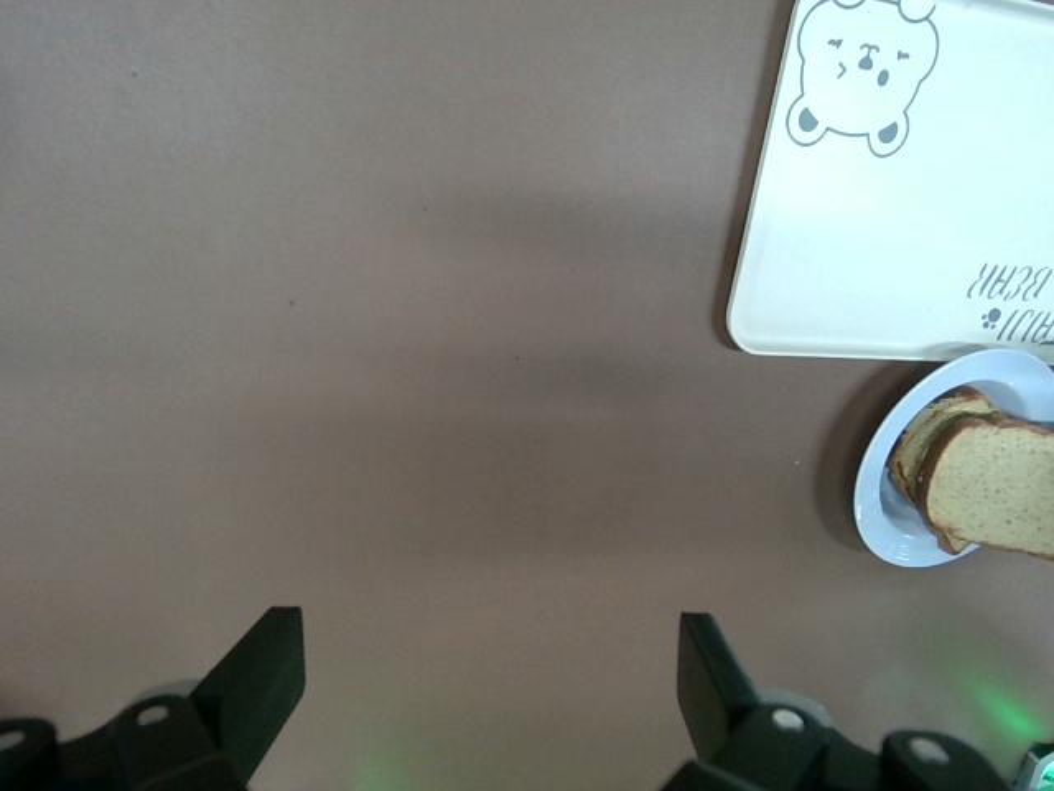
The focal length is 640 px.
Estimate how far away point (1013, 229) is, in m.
0.52
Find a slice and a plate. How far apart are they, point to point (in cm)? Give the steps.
Slice: at (985, 477), depth ≈ 50.9 cm
Plate: at (1012, 378), depth ≈ 54.8 cm
Gap across the image ≈ 9.6 cm
Depth gap = 54.8 − 50.9 = 3.9 cm
Total distance = √(gap across the image² + depth gap²) = √(9.6² + 3.9²) = 10.4 cm
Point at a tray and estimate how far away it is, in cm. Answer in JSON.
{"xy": [898, 239], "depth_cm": 50.2}
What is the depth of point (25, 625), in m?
0.45
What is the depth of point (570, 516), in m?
0.53
